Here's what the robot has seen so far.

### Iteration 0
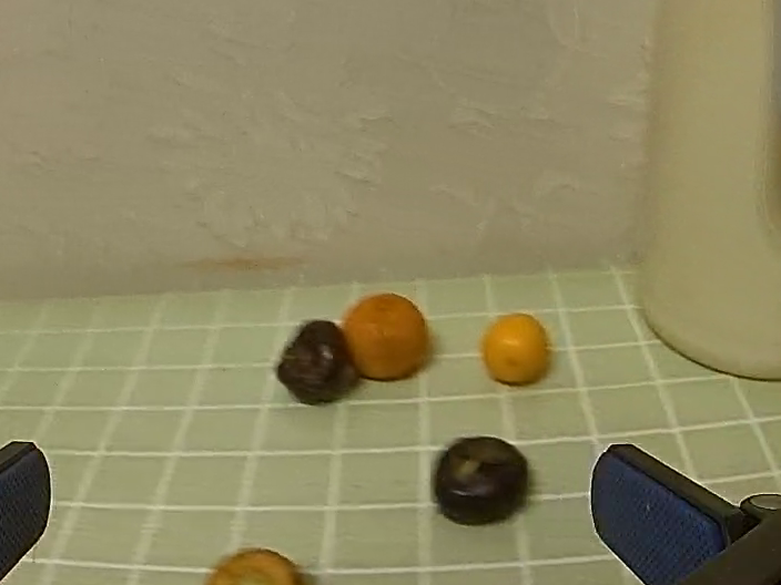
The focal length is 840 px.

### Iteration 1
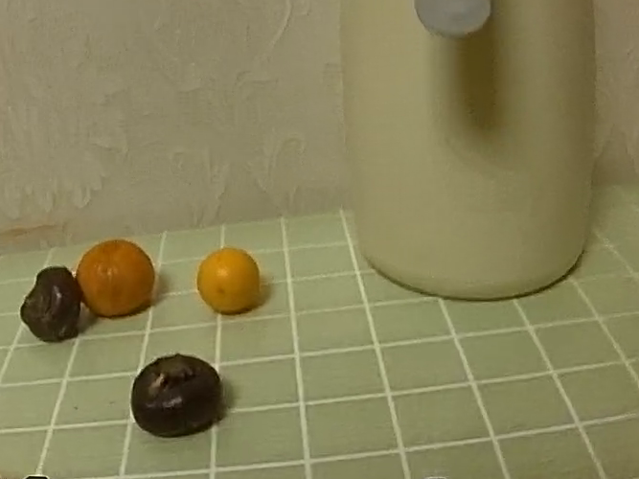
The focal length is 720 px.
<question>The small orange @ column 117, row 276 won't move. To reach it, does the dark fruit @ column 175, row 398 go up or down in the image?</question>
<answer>up</answer>
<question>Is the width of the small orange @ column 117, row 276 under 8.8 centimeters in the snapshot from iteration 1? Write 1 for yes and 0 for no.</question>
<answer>1</answer>
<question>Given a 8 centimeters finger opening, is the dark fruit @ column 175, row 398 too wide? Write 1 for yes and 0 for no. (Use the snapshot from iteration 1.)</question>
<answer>0</answer>
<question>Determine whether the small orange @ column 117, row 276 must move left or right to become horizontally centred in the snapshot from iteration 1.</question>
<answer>right</answer>
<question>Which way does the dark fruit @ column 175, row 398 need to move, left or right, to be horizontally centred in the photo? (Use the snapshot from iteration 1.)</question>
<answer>right</answer>
